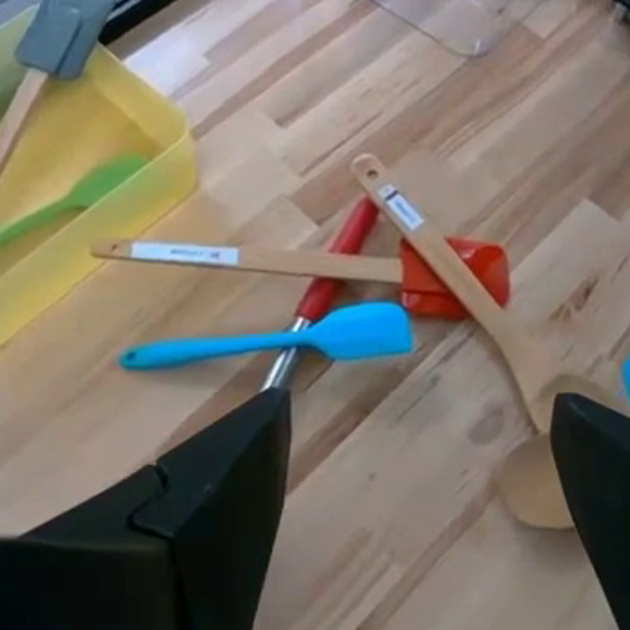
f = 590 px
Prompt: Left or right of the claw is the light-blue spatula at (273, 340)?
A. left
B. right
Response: A.

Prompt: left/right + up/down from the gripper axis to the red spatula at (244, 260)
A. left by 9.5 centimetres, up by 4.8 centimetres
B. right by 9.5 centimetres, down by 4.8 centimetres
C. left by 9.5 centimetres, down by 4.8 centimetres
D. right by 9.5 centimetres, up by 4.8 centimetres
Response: C.

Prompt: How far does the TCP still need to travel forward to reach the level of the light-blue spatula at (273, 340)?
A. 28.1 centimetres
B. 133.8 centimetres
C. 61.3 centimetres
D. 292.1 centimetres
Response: A.

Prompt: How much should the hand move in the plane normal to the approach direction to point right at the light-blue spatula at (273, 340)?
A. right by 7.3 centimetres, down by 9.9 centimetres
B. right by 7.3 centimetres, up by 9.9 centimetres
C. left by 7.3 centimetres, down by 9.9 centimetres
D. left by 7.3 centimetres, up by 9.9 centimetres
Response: C.

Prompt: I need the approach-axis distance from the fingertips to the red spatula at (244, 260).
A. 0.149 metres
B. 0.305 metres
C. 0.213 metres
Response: B.

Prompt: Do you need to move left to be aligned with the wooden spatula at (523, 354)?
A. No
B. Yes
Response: A.

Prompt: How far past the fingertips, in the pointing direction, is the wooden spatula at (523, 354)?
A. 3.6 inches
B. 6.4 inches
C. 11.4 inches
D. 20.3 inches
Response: C.

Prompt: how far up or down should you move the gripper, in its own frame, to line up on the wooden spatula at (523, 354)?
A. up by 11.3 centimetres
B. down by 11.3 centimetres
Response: B.

